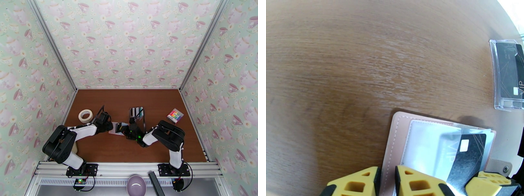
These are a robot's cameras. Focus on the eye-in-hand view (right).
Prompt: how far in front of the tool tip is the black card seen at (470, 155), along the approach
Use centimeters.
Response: Around 0.9cm forward.

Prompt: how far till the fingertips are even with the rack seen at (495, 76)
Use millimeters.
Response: Approximately 79mm.

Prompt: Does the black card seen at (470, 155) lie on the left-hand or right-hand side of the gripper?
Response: My answer: right.

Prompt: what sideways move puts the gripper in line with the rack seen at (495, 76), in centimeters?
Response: About 14.3cm to the right, I think.

